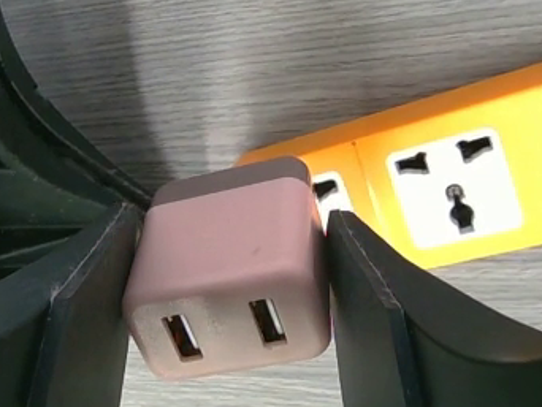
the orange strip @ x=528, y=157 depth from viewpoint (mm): 187
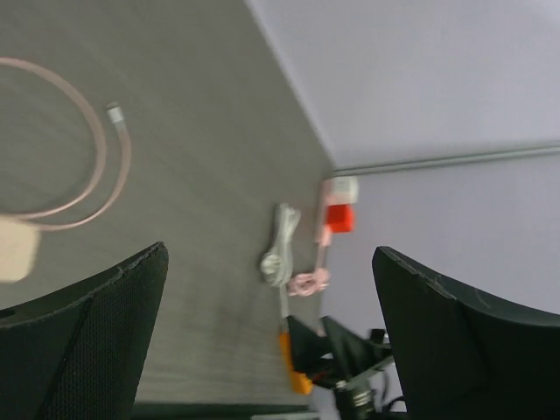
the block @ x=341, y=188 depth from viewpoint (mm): 968
